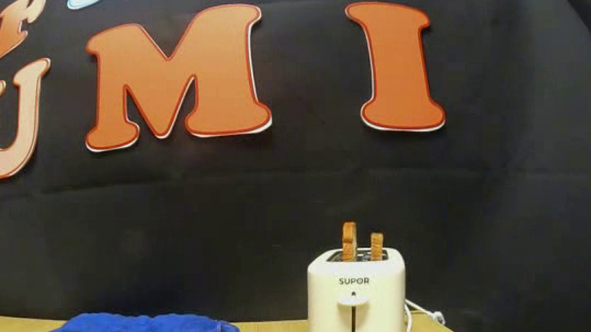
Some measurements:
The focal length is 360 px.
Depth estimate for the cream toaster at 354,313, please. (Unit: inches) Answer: About 14 inches
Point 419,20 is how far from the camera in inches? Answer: About 23 inches
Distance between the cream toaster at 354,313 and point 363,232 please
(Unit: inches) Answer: About 10 inches
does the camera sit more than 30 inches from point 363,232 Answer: Nope
